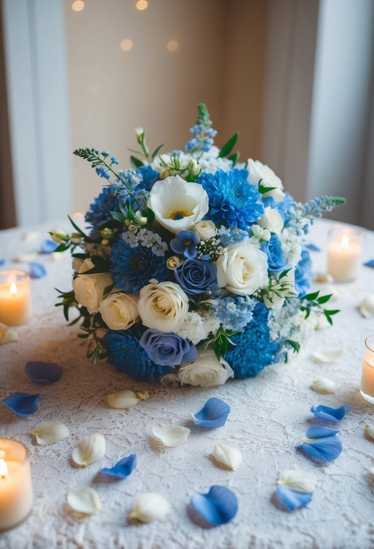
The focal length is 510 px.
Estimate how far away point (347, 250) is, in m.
1.387
